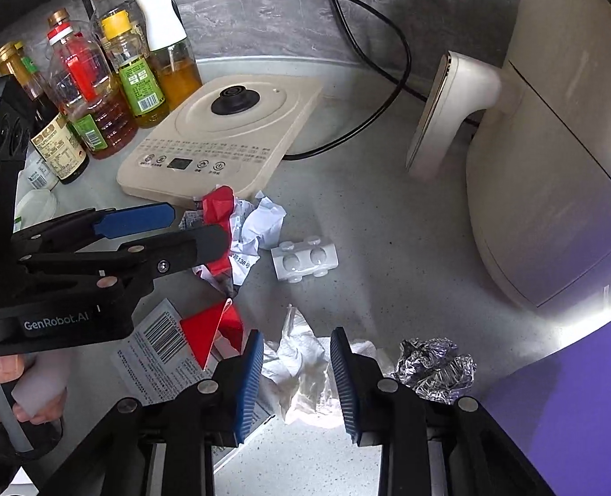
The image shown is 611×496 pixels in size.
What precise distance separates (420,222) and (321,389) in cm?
15.3

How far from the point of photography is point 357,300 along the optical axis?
183 mm

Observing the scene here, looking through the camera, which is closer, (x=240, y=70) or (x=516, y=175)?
(x=516, y=175)

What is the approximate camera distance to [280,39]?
277mm

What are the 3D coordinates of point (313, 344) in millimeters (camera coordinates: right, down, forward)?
(5, 55, 150)

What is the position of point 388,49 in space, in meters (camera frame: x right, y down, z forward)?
(0.099, -0.234, 0.247)

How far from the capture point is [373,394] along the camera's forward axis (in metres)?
0.073

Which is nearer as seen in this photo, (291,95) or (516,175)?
(516,175)

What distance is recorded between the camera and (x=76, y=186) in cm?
27.5

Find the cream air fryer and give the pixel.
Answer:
(562, 160)

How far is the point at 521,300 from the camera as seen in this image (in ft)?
0.497

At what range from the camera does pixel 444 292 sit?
0.595 ft

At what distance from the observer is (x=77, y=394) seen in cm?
14.3

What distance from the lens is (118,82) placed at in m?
0.249

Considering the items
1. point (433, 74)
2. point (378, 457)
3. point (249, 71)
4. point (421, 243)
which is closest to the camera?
point (378, 457)

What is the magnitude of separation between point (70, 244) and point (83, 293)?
10.2cm

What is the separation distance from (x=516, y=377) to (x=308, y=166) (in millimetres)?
256

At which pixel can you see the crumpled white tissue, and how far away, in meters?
(300, 369), 0.148 meters
